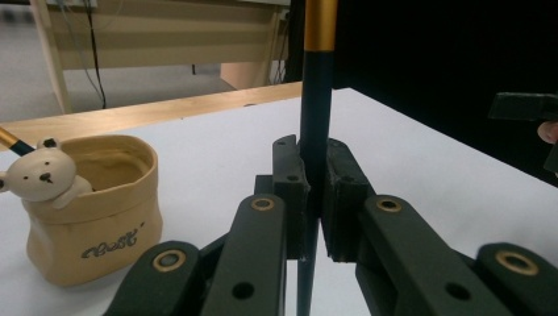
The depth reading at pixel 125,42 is 136.8 centimetres.
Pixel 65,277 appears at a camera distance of 18.0 centimetres.
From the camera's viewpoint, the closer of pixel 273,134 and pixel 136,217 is pixel 136,217.
